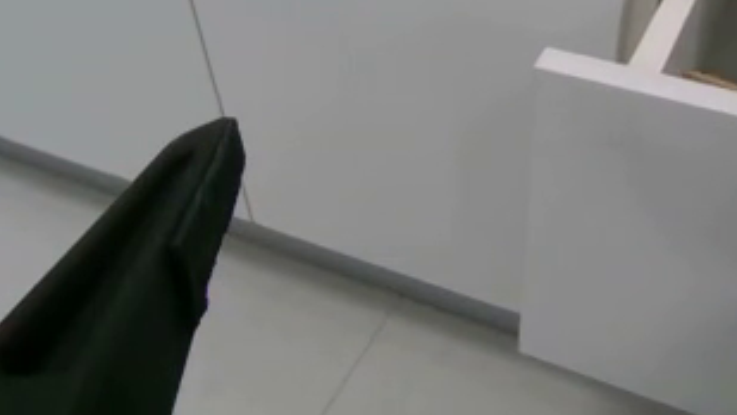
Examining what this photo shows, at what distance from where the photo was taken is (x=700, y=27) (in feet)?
1.55

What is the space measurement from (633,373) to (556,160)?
0.15 m

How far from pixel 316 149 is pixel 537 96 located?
0.40 meters

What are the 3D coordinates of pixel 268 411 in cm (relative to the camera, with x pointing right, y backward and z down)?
(-9.5, -79.1, 20.1)

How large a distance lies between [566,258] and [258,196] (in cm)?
46.7

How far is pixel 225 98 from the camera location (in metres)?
0.73

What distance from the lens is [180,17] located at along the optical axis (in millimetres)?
694

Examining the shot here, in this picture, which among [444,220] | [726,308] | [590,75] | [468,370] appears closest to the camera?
[590,75]

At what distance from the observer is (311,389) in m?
0.80

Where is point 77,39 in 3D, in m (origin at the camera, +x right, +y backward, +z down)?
(-0.273, -0.783, -0.161)

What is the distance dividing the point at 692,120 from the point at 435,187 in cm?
37.9

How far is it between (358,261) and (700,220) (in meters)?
0.56

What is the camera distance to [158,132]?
81.5 cm

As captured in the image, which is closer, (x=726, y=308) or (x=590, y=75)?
(x=590, y=75)

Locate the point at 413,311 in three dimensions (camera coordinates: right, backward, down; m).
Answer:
(0.051, -0.835, 0.111)

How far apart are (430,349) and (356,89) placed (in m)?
0.30

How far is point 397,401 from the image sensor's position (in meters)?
0.77

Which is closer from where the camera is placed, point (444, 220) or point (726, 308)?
point (726, 308)

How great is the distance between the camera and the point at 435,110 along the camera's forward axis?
24.24 inches

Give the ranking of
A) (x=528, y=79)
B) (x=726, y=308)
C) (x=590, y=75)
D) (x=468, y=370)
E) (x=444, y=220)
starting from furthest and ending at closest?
(x=468, y=370) → (x=444, y=220) → (x=528, y=79) → (x=726, y=308) → (x=590, y=75)

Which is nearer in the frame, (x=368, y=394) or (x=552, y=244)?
(x=552, y=244)

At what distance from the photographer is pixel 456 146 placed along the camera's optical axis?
62.9cm

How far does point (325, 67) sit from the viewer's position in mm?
647
